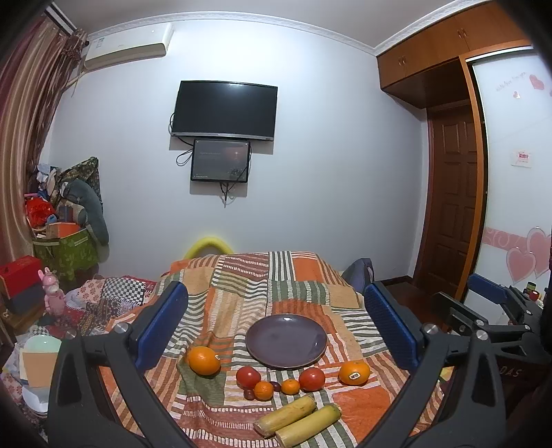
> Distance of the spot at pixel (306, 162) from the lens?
1.57 m
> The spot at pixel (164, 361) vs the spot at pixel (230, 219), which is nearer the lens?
The spot at pixel (164, 361)
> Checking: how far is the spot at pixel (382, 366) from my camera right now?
0.34 m
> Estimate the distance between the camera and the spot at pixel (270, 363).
0.37 m
